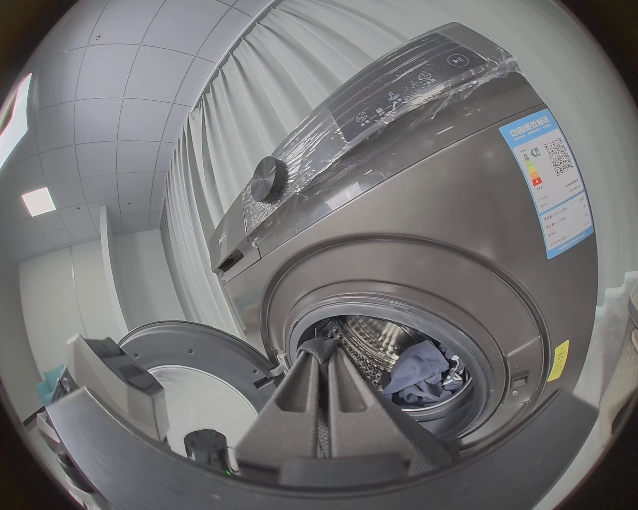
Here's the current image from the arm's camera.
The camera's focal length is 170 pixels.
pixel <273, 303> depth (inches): 11.2
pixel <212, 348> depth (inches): 10.4
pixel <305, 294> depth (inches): 9.4
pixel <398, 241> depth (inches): 5.7
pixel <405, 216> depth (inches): 5.2
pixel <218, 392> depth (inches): 9.8
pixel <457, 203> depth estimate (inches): 4.2
